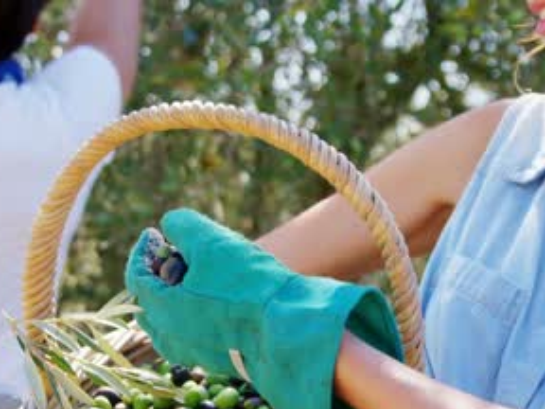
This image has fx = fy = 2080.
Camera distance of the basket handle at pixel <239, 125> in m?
1.8 m.
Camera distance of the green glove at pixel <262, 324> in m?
1.7 m.
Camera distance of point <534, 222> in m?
1.9 m.
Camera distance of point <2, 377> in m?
2.8 m.
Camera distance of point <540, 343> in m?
1.8 m.
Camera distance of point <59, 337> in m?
1.9 m.
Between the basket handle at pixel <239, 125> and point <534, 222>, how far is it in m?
0.3 m.
